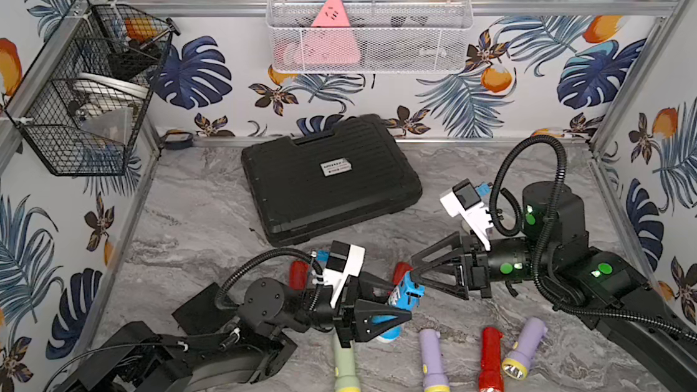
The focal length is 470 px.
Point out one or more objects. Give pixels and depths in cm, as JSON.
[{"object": "red flashlight front", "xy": [492, 383], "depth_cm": 82.0}, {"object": "dark tape roll", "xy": [178, 139], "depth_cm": 123.1}, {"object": "pink triangle item", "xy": [330, 41], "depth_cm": 91.2}, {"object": "small black box", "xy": [187, 315], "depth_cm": 89.7}, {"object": "black plastic tool case", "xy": [306, 184], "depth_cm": 106.8}, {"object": "black wire basket", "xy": [78, 111], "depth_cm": 85.3}]
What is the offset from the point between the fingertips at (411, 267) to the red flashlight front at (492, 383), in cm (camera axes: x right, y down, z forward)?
16.3, 23.0, 16.4
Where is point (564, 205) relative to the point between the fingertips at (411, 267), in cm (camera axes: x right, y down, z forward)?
16.4, -9.0, -11.4
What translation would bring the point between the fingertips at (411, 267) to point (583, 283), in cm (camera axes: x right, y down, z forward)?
17.9, -0.2, -13.0
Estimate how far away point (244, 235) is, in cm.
106.4
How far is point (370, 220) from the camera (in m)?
1.082
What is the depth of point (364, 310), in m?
0.626
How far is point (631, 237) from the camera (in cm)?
111.4
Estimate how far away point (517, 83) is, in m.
1.150
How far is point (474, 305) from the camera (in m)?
0.951
